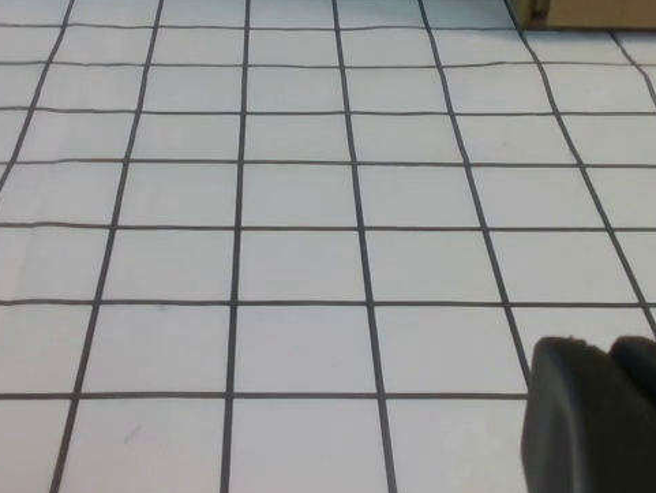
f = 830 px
In camera coordinates, the spot at column 348, row 205 has a depth of 33.4 cm.
Checking the spot at column 378, row 481 against the spot at column 153, row 85, the one with less depth is the spot at column 378, row 481.
Relative to the camera, the spot at column 460, row 297 sits at a depth of 29.9 cm.
The scene depth at the spot at column 273, row 429 is 25.5 cm.
In this image, the depth of the spot at column 240, row 372 is roughly 27.1 cm.
A straight line from the spot at column 378, row 481 to the spot at column 348, row 205 would be 12.3 cm long.
